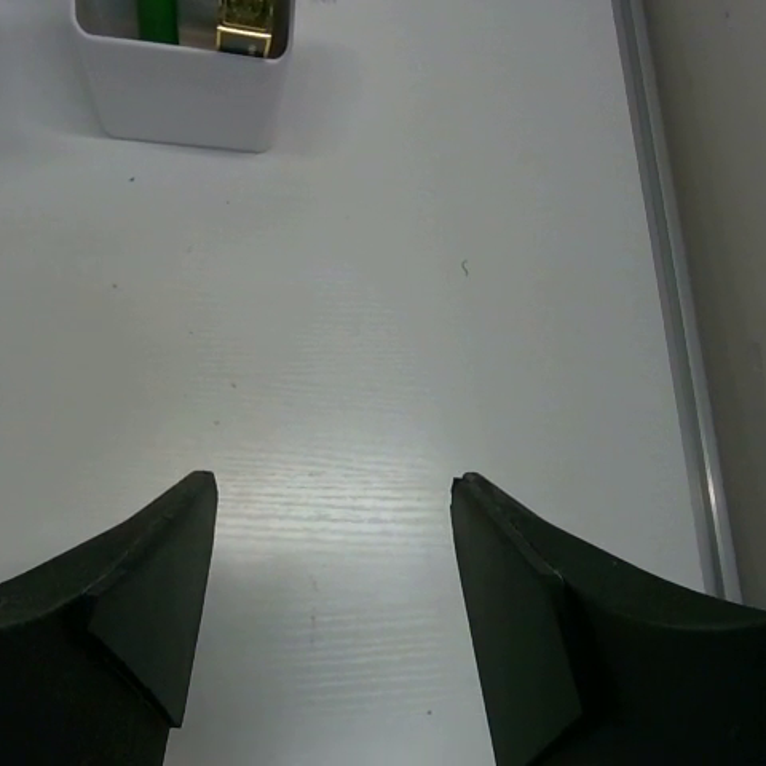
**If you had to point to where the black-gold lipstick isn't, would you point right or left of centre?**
right

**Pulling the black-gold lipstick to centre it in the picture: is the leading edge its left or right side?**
right

